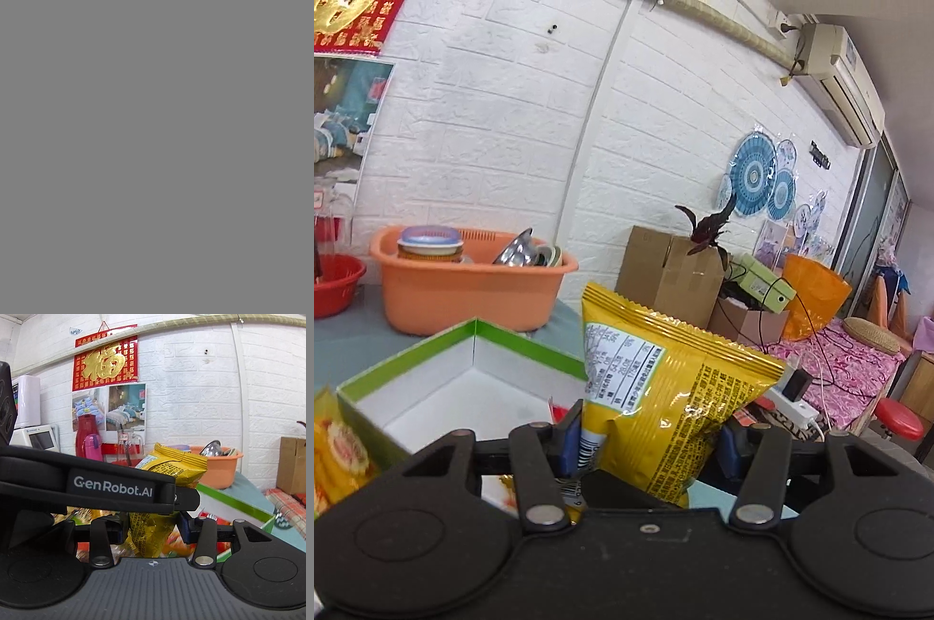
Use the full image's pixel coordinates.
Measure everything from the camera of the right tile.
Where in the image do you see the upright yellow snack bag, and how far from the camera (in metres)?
[670,382], 0.121 metres

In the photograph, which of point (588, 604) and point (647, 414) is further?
point (647, 414)

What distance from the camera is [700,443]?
115 mm

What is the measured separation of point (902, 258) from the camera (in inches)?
106.60

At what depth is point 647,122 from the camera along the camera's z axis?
0.79 meters

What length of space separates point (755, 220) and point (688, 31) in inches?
28.64

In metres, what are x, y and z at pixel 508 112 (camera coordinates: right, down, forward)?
(-0.233, -0.388, 0.595)

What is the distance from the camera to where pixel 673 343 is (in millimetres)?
128

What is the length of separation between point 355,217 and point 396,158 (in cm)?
13.0

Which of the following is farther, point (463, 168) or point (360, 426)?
point (463, 168)

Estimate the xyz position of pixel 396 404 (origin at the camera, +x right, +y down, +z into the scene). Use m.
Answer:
(-0.225, 0.088, 0.288)

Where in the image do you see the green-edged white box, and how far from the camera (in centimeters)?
(470, 377), 39.6 centimeters

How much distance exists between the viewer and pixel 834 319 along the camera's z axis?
180.0 centimetres

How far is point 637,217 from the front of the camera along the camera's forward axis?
897 millimetres

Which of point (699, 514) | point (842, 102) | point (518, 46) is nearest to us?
point (699, 514)

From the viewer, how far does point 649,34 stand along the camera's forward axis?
2.207ft

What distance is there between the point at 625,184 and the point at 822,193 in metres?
1.18

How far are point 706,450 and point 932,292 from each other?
3.74 metres

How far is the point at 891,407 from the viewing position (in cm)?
123.7
